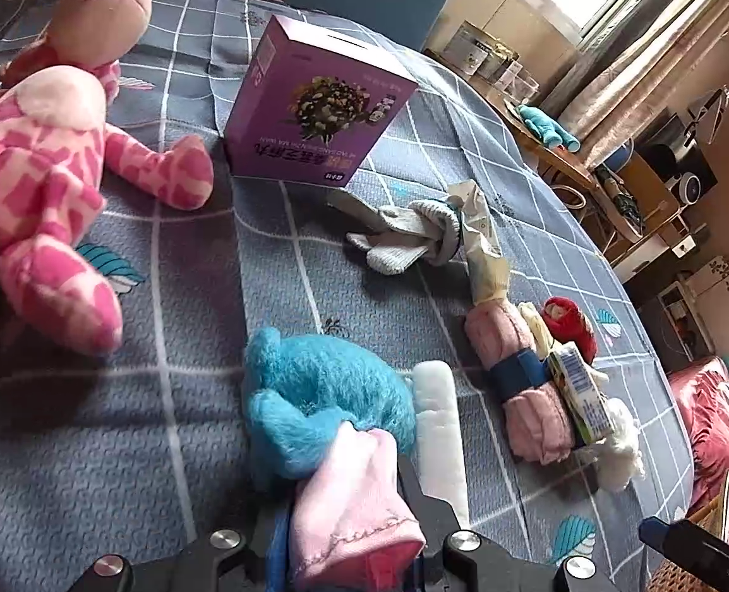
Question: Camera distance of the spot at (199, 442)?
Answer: Approximately 148mm.

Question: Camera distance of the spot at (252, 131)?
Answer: Approximately 242mm.

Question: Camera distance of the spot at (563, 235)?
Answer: Approximately 571mm.

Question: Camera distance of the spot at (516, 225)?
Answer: Approximately 478mm.

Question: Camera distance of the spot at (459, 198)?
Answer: Approximately 312mm.

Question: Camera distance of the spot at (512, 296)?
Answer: Approximately 366mm.

